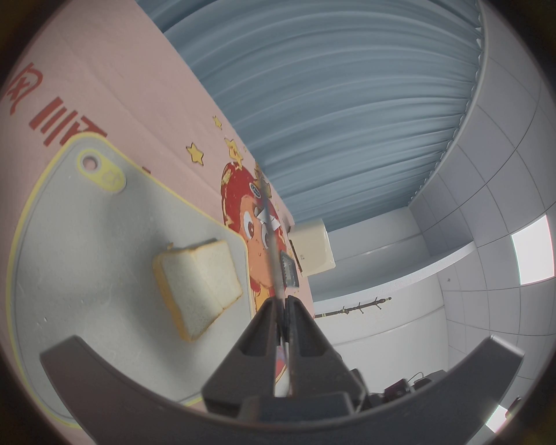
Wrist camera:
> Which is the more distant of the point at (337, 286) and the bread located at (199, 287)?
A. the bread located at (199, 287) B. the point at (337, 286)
B
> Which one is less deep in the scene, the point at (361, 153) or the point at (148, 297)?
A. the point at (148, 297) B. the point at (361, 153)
A
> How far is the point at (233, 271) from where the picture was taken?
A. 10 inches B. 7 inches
B
